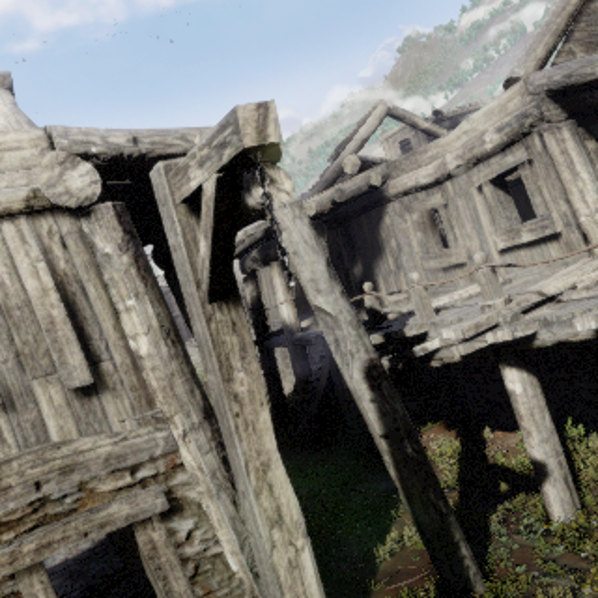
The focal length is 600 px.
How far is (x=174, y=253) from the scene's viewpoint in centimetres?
385

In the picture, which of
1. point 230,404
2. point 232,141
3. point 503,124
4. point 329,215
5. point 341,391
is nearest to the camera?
point 232,141

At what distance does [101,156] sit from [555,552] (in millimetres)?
6658

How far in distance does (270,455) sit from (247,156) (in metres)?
1.94

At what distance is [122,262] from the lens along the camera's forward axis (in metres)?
5.67

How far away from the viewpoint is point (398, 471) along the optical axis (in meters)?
6.74

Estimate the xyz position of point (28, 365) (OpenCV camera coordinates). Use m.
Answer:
(-2.36, 0.55, 5.30)

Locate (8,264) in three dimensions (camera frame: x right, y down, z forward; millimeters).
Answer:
(-2617, -335, 5355)

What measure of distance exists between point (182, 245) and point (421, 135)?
3176 cm

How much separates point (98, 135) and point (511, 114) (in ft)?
22.4

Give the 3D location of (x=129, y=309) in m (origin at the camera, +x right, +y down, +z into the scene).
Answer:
(-1.60, 0.07, 5.67)

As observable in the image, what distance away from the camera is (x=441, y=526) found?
6.76 meters

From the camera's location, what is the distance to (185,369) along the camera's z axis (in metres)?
5.80

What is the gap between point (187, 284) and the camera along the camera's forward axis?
12.4ft

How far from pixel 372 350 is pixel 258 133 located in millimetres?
4479

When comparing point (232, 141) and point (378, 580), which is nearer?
point (232, 141)

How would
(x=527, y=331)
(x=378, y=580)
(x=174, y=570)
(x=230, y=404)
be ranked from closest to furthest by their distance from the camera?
(x=230, y=404)
(x=174, y=570)
(x=527, y=331)
(x=378, y=580)

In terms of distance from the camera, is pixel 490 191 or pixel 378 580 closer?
pixel 378 580

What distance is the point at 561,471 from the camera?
25.8ft

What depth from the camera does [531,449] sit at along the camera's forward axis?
797 cm

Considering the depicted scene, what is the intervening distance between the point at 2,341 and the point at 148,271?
55.1 inches

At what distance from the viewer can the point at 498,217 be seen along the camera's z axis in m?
10.4

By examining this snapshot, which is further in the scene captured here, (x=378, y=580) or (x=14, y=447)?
(x=378, y=580)
